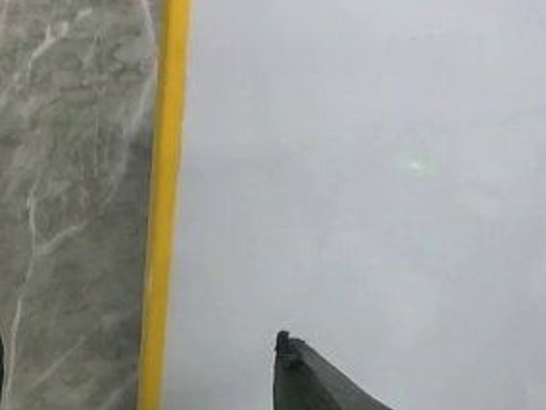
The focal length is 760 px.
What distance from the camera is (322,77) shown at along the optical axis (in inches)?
8.72

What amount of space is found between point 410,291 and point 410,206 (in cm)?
3.7

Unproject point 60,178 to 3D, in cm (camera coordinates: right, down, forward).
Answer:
(-9.8, -1.3, 33.9)

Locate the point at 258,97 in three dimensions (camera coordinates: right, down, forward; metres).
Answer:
(-0.005, -0.029, 0.211)

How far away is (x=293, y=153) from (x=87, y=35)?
18.1 cm

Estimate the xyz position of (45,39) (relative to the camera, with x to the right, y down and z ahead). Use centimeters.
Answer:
(-10.8, -7.9, 35.2)

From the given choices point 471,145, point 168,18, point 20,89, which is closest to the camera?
point 168,18

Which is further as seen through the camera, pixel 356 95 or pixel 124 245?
pixel 124 245

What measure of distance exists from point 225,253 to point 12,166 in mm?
149

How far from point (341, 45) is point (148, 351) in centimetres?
10.7

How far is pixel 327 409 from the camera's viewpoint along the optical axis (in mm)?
106

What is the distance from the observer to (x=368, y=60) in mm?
230

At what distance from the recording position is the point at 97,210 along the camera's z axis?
1.129 ft

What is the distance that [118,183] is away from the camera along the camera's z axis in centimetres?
35.3

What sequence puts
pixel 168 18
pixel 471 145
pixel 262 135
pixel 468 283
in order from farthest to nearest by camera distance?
pixel 468 283
pixel 471 145
pixel 262 135
pixel 168 18

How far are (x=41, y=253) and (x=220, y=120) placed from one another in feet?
0.509

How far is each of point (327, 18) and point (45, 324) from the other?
185 mm

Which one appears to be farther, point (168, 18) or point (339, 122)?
point (339, 122)

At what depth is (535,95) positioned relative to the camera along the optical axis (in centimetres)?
28.5

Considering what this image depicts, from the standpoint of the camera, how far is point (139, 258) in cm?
34.8

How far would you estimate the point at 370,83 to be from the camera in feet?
0.768

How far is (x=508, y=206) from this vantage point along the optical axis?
0.996 ft

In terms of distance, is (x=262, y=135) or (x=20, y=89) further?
(x=20, y=89)
